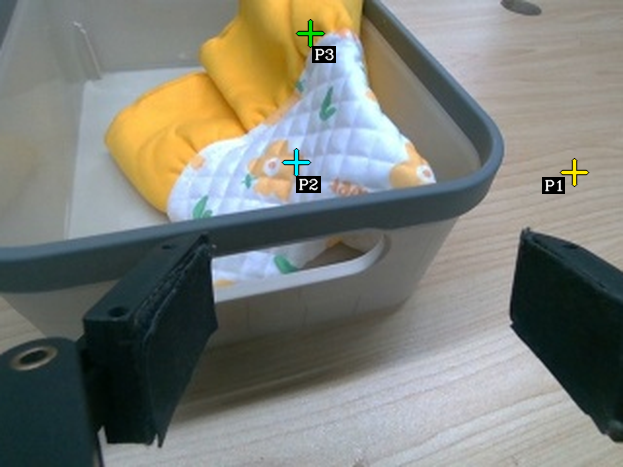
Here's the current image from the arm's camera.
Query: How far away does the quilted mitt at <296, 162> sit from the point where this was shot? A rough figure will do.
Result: 20 cm.
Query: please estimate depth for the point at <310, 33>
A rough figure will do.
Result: 20 cm.
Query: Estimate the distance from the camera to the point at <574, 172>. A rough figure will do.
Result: 30 cm.
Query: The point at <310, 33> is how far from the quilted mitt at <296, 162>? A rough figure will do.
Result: 6 cm.
